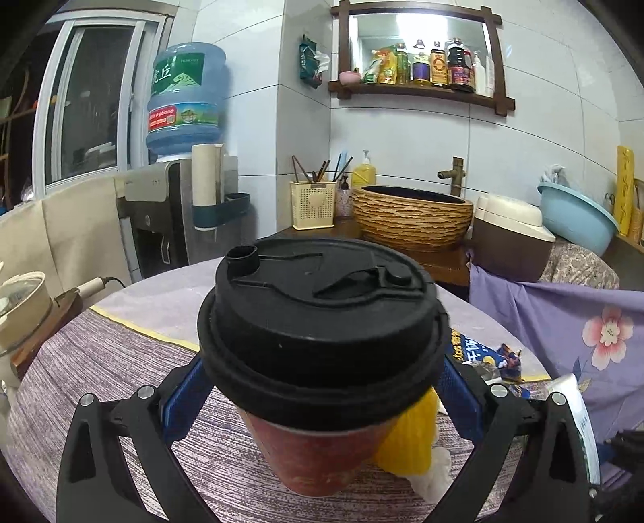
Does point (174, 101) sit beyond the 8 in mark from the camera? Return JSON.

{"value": true}

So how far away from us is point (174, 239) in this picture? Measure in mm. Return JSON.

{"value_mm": 605}

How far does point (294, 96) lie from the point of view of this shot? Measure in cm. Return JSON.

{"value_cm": 67.5}

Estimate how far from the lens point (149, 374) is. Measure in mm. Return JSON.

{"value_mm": 222}

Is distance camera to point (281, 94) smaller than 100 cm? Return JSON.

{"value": true}

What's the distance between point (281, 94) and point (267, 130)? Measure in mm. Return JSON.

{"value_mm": 129}

